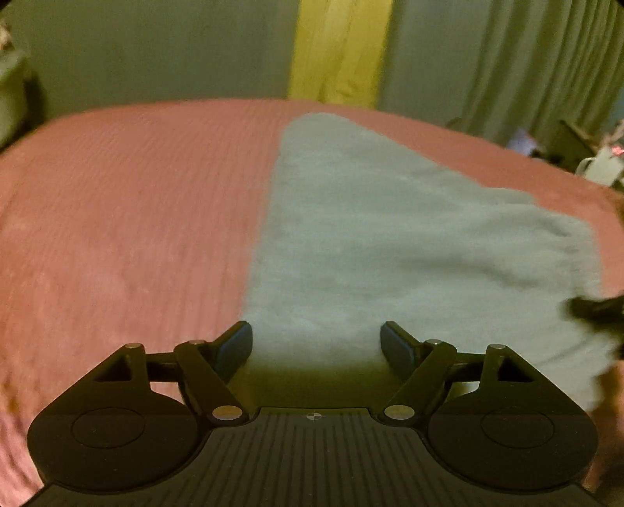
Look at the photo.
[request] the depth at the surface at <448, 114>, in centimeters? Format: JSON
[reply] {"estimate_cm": 105.2}
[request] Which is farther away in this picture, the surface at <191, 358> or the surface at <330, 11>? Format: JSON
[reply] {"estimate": "surface at <330, 11>"}
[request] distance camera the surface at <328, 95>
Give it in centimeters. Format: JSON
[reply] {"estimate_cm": 93.5}
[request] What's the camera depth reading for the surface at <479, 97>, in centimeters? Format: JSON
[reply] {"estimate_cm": 98.4}
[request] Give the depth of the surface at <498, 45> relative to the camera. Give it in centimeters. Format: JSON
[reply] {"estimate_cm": 77.0}
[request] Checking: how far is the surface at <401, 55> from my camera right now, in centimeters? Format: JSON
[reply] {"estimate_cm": 82.8}
